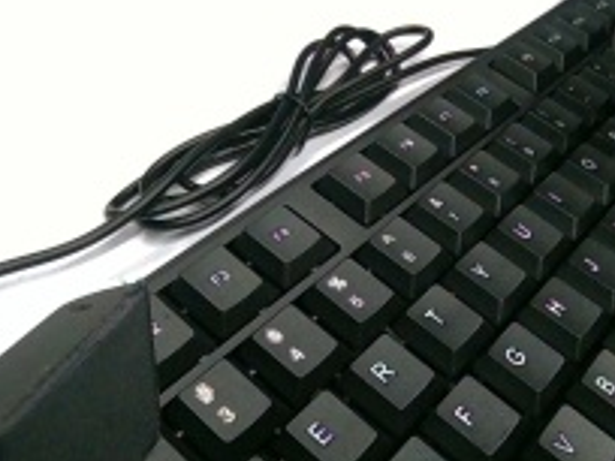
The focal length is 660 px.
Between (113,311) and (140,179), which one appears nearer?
(113,311)

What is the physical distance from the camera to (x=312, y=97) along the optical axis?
216mm

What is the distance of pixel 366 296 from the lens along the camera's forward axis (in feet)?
0.477

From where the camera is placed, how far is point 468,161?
179 millimetres

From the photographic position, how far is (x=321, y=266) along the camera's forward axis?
0.510ft

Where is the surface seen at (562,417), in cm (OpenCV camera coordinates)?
(5.3, 3.9, 13.0)

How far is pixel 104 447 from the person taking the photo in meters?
0.081

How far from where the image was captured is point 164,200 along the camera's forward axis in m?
0.179

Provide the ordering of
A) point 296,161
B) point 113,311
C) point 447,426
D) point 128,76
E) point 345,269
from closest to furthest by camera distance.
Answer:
point 113,311 < point 447,426 < point 345,269 < point 296,161 < point 128,76

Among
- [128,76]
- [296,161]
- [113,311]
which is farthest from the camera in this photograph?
[128,76]

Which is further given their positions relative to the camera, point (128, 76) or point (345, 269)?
point (128, 76)

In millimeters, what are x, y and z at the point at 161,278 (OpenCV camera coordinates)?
(-32, 11, 149)

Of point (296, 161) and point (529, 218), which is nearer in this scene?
point (529, 218)

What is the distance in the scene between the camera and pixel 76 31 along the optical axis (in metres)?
0.244

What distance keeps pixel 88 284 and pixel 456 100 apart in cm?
11.7

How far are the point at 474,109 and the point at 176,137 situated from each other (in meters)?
0.092

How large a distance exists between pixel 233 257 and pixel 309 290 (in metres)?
0.018

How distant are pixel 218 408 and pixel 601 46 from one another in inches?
7.60

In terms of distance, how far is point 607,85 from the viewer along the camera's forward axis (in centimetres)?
21.2

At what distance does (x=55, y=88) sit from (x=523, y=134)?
14.8cm

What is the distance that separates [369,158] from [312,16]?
103mm

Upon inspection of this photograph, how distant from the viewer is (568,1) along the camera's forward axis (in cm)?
25.2

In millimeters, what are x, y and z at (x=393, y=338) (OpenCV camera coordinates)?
(19, 23, 139)
